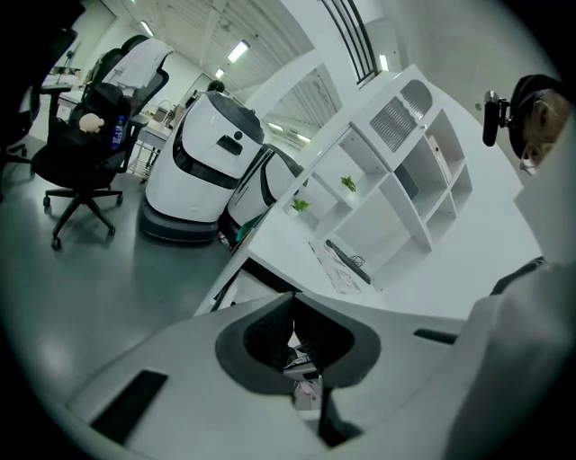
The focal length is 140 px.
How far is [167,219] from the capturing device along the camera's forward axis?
28.70 inches

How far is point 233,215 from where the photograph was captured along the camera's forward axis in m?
1.30

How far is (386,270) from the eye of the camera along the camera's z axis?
3.056ft

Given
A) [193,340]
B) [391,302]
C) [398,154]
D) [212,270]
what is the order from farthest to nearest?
[212,270]
[391,302]
[398,154]
[193,340]

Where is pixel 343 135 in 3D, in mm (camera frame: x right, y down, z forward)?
(224, -391, 480)

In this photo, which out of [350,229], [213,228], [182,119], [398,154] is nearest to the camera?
[398,154]

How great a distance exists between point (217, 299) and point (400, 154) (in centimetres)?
88.9

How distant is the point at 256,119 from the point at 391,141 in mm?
770

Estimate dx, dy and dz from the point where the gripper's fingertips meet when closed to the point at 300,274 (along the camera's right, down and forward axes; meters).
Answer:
(0.019, 0.064, 0.223)

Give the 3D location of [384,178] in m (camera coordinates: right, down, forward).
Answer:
(0.443, -0.234, 0.537)

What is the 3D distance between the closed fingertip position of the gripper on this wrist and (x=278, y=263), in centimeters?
20.0

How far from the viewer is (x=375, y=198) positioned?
3.772 ft

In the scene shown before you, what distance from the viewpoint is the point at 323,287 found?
0.37 metres

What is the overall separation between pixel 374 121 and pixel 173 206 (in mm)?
1196

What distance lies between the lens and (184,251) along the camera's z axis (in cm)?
88.2

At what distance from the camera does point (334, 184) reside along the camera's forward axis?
57.2cm

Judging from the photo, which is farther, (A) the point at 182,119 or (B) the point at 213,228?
(B) the point at 213,228

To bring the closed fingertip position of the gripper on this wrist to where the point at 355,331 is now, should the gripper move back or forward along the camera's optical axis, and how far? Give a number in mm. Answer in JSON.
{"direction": "back", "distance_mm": 57}

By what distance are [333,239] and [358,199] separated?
0.37 meters

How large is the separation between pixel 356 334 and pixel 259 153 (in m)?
1.48

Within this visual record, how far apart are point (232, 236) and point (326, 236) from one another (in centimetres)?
101.0

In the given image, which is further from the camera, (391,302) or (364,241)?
(364,241)

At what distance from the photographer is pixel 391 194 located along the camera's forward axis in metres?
0.69

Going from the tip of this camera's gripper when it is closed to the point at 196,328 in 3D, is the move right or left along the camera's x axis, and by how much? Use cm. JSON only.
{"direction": "left", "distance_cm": 5.7}

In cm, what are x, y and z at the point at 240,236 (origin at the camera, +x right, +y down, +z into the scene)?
(-48.8, 8.4, 130.9)

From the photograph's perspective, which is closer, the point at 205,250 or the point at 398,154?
the point at 398,154

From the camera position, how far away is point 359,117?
436 millimetres
